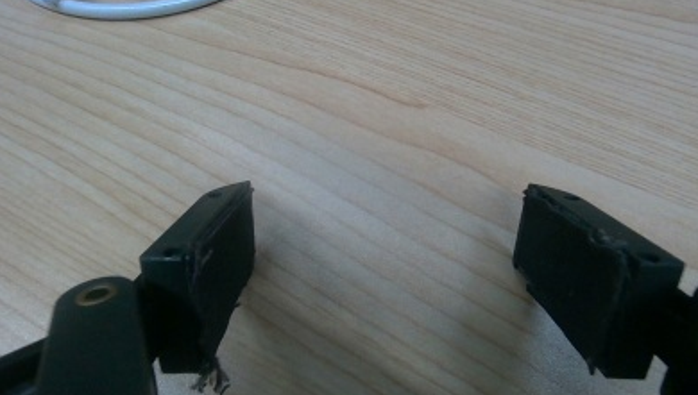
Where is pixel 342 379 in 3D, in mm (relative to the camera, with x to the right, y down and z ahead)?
(-2, 57, 122)

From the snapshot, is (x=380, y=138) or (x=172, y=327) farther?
(x=380, y=138)

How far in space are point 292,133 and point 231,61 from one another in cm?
5.0

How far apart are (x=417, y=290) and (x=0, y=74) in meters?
0.214

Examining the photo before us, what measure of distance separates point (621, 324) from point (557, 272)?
0.018m

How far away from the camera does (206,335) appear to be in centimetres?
7.5

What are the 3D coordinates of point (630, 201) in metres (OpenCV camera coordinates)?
(0.101, 0.001, 0.140)

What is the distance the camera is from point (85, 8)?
18.9 centimetres

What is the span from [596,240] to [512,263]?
0.200 feet

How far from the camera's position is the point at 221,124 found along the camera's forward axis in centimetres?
16.2

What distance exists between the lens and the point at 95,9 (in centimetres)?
18.8

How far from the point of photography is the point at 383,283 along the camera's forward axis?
0.133m

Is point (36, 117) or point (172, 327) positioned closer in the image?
point (172, 327)

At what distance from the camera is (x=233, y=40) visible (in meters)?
0.181

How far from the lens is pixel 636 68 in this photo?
163 millimetres

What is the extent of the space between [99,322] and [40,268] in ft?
0.370

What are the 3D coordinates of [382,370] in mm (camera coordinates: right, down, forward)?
(10, 54, 122)

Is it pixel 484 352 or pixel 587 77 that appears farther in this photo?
pixel 587 77

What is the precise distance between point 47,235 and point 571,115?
8.29 inches

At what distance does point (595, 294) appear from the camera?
0.075m

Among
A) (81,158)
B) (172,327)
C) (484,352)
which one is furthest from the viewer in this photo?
(81,158)

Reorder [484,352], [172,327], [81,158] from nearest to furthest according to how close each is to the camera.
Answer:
[172,327], [484,352], [81,158]

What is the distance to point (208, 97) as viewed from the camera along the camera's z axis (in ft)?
0.551
